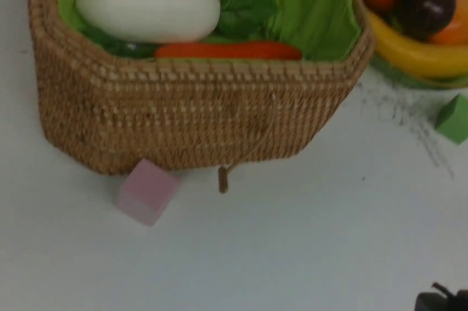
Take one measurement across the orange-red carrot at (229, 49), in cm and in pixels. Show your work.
True size ≈ 13.4 cm
Edges: (158, 48), (299, 50)
Size in pixels = √((299 - 158)² + (50 - 48)²) = 141 px
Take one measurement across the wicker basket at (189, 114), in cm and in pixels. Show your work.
True size ≈ 24.2 cm
Edges: (38, 87), (353, 87)
Size in pixels = 353 - 38 = 315 px
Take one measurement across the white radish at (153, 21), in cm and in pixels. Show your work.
True size ≈ 11.8 cm
Edges: (88, 21), (217, 21)
Size in pixels = 217 - 88 = 129 px
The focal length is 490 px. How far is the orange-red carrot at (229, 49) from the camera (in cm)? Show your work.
Depth = focal length × true size / size in pixels = 490 × 13.4 / 141 = 46.6 cm
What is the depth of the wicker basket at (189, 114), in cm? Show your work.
Depth = focal length × true size / size in pixels = 490 × 24.2 / 315 = 37.6 cm
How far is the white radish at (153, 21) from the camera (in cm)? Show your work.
Depth = focal length × true size / size in pixels = 490 × 11.8 / 129 = 44.8 cm
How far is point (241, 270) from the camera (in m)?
0.428
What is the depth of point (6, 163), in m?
0.402
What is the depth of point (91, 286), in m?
0.378
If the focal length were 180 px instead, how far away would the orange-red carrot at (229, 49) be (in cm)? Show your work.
Depth = focal length × true size / size in pixels = 180 × 13.4 / 141 = 17.1 cm
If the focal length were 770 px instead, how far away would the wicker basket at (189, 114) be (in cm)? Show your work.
Depth = focal length × true size / size in pixels = 770 × 24.2 / 315 = 59.2 cm
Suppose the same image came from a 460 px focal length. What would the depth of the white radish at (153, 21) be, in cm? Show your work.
Depth = focal length × true size / size in pixels = 460 × 11.8 / 129 = 42.1 cm
